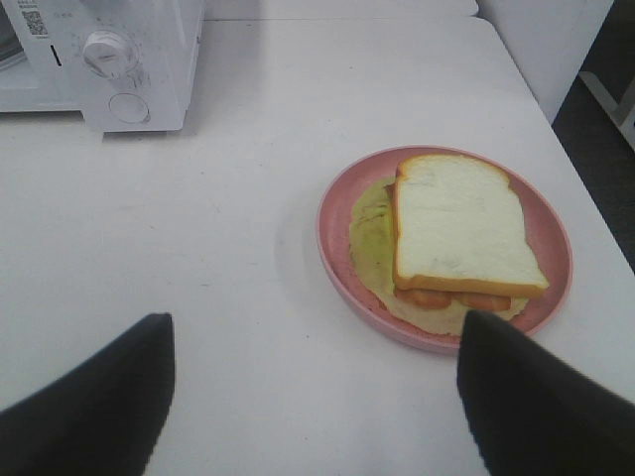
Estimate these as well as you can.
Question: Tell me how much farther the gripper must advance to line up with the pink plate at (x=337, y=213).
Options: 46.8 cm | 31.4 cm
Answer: 31.4 cm

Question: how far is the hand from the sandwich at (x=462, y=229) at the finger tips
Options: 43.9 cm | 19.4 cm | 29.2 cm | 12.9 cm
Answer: 29.2 cm

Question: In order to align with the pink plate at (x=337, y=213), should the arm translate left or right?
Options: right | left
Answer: right

